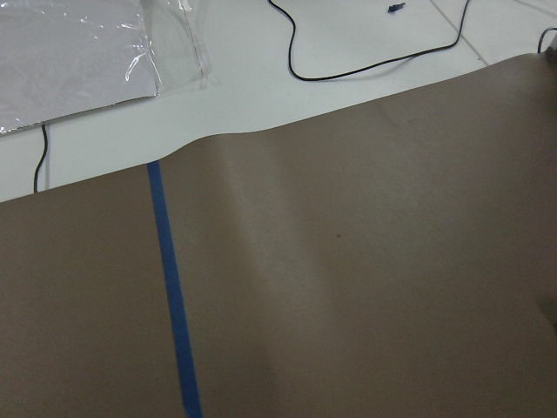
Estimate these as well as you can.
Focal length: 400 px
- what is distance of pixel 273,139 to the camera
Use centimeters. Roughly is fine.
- Pixel 273,139 sits about 34 centimeters away.
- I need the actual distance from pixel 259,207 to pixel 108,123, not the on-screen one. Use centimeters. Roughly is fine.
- Best guess: 30 centimeters.
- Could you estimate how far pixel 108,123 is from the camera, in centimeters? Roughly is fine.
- It's about 51 centimeters away.
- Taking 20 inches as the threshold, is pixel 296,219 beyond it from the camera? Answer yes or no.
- no
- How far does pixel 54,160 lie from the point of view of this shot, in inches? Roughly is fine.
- Its depth is about 19 inches.
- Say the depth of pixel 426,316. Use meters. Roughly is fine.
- Close to 0.26 meters.
